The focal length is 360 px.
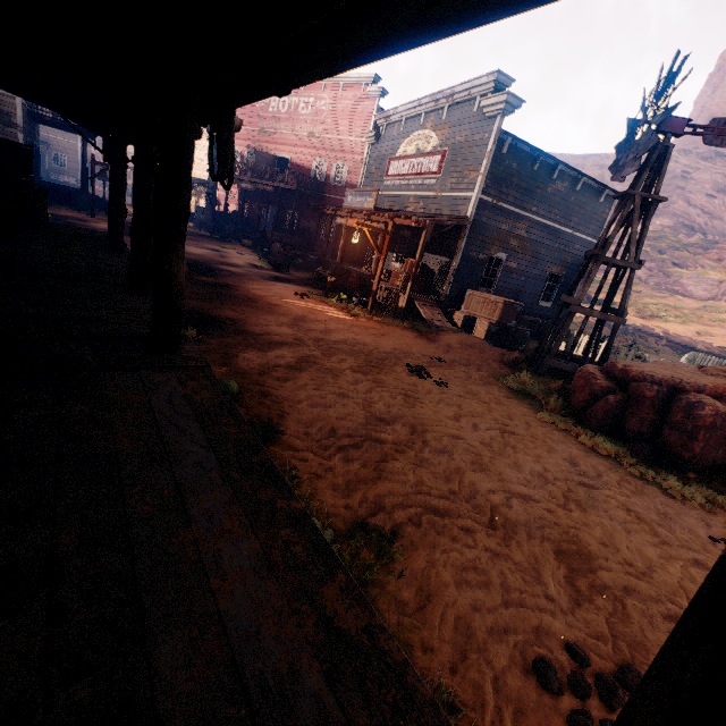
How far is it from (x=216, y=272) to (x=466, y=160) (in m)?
10.6

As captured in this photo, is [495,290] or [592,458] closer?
[592,458]

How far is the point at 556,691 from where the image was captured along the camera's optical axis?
250cm

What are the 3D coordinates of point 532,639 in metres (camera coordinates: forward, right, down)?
(2.85, 1.33, 2.17)

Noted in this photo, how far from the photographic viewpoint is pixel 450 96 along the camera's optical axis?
14586 mm

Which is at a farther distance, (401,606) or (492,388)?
(492,388)

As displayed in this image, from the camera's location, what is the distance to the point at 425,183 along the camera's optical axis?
52.5ft

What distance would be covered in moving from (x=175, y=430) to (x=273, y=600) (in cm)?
150

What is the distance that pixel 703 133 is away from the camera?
903 cm

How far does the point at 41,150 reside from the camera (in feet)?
142

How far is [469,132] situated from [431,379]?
11061 mm

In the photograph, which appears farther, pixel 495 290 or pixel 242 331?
pixel 495 290

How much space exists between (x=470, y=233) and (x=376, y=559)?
1325 cm

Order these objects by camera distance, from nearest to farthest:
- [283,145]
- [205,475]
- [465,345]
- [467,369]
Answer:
[205,475] → [467,369] → [465,345] → [283,145]

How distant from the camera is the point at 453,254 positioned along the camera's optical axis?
46.7ft

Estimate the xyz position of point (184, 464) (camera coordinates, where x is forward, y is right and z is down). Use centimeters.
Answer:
(233, -114, 65)

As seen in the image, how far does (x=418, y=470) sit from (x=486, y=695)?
8.06 feet

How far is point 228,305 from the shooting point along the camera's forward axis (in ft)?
32.8

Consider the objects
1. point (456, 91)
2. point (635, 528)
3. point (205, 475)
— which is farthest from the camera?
point (456, 91)

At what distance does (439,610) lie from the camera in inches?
113

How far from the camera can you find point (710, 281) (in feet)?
130

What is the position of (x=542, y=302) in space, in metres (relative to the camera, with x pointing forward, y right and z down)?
(17.16, 8.50, -2.87)

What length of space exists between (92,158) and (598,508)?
26839mm
